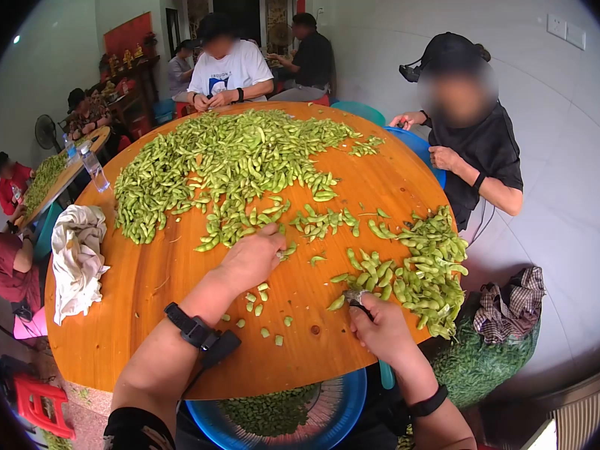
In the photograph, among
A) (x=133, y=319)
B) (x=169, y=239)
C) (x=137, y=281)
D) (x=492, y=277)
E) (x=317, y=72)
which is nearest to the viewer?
(x=133, y=319)

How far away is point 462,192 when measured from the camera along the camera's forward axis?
732mm

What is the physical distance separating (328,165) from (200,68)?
39.57 inches

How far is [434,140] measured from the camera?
0.754m

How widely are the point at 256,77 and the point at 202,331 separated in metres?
1.167

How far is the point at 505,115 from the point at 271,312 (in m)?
0.842

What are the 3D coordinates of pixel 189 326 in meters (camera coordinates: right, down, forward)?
(-0.141, 0.127, 0.247)

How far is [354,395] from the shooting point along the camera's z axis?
1.287 feet

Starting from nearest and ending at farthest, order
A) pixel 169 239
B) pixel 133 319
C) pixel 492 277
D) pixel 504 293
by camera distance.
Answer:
pixel 133 319
pixel 169 239
pixel 504 293
pixel 492 277

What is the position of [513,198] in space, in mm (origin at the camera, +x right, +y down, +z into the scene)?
(651, -82, 473)

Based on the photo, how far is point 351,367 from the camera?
29.0 centimetres

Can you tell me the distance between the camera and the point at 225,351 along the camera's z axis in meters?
0.294

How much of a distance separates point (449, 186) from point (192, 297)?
34.74 inches

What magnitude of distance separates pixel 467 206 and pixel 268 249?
2.677ft

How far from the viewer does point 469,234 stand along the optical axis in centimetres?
85.1

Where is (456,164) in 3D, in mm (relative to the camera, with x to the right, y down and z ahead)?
(497, -193, 594)

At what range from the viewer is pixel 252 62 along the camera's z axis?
0.931 m

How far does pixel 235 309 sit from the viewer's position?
0.354 m

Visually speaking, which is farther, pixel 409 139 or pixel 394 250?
pixel 409 139

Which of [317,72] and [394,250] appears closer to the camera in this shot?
[394,250]

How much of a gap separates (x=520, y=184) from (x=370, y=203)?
0.511 metres

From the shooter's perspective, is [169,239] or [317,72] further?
[317,72]

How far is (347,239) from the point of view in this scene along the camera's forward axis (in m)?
0.443
